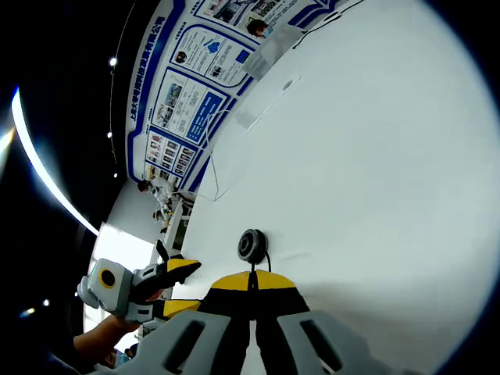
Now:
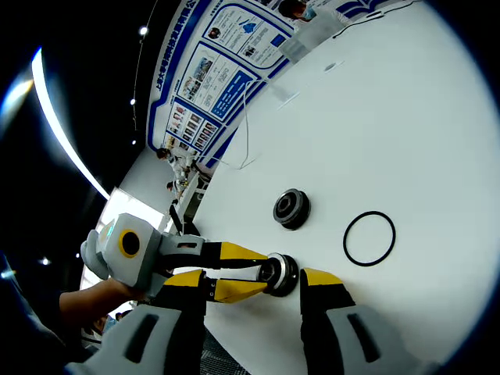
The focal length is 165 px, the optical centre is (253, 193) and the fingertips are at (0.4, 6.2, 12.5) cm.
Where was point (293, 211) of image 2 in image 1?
[251, 249]
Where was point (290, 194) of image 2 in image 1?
[248, 235]
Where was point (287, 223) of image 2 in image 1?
[248, 260]
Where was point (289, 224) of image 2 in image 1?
[250, 261]
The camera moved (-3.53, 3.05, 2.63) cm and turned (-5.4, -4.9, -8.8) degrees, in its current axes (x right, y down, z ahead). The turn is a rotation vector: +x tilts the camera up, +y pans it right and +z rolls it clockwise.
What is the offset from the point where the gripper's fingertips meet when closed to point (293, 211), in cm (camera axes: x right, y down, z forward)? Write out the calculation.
In image 1: (251, 249)
Lens distortion: small
Without the rotation = (251, 249) rotated by (5.4, 4.9, 8.8) degrees = (258, 232)
Disparity in x = 258 − 293 = -35 px
Pixels from centre = 258 − 253 = 5 px
Depth = (focal length × move right − pixels from centre × move ahead) / disparity = (165 × (-3.53) − 5 × 2.63) / (-35) = (-582.45 − 13.15) / (-35) = -595.6 / (-35) = 17.0 cm
Right of the camera = (x − centre x) × depth / focal length = (293 − 253) × 17.0 / 165 = 4.1 cm
Down from the camera = (y − centre y) × depth / focal length = (211 − 193) × 17.0 / 165 = 1.9 cm
Offset = (right, down, depth) − fingertips = (4.1, 1.9, 17.0) − (0.4, 6.2, 12.5) = (3.7, -4.3, 4.5) cm
Between the fingers? no
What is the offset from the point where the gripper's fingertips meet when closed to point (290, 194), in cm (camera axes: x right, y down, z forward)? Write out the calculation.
In image 1: (248, 235)
Lens distortion: small
Without the rotation = (248, 235) rotated by (5.4, 4.9, 8.8) degrees = (257, 219)
Disparity in x = 257 − 290 = -33 px
Pixels from centre = 257 − 253 = 4 px
Depth = (focal length × move right − pixels from centre × move ahead) / disparity = (165 × (-3.53) − 4 × 2.63) / (-33) = (-582.45 − 10.52) / (-33) = -592.97 / (-33) = 18.0 cm
Right of the camera = (x − centre x) × depth / focal length = (290 − 253) × 18.0 / 165 = 4.0 cm
Down from the camera = (y − centre y) × depth / focal length = (194 − 193) × 18.0 / 165 = 0.1 cm
Offset = (right, down, depth) − fingertips = (4.0, 0.1, 18.0) − (0.4, 6.2, 12.5) = (3.6, -6.1, 5.5) cm
Between the fingers? no
